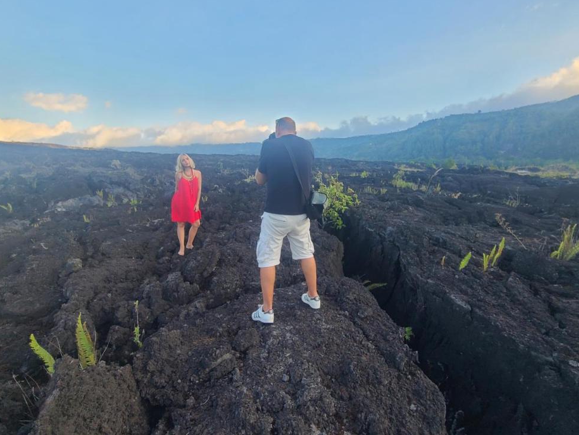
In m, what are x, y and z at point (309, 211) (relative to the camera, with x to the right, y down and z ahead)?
(0.21, -0.07, 2.98)

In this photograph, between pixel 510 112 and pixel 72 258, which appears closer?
pixel 72 258

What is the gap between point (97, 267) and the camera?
459 cm

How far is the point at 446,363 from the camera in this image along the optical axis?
11.2 feet

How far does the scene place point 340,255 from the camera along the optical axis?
212 inches

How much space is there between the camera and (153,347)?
2.77m

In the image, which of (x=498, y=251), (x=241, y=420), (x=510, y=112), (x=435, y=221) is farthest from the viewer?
(x=510, y=112)

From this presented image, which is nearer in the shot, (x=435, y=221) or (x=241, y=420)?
(x=241, y=420)

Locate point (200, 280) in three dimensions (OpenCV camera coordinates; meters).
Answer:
(-1.34, 0.93, 4.27)

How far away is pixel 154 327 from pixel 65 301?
160 centimetres

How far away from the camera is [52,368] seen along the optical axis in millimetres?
2378

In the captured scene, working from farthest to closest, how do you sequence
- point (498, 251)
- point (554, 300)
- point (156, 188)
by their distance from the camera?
point (156, 188) > point (498, 251) > point (554, 300)

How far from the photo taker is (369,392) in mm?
2509

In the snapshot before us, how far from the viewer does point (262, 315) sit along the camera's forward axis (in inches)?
123

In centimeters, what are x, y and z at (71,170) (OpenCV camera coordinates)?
(-1445, -314, 1827)

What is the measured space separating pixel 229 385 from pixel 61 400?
118 cm

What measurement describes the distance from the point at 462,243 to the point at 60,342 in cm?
590

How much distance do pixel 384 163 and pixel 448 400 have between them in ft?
109

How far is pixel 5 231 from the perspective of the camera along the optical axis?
26.3 ft

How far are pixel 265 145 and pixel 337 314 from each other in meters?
2.15

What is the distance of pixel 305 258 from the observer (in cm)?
317

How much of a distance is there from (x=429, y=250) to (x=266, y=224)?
318 centimetres

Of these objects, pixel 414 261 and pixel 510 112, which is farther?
pixel 510 112
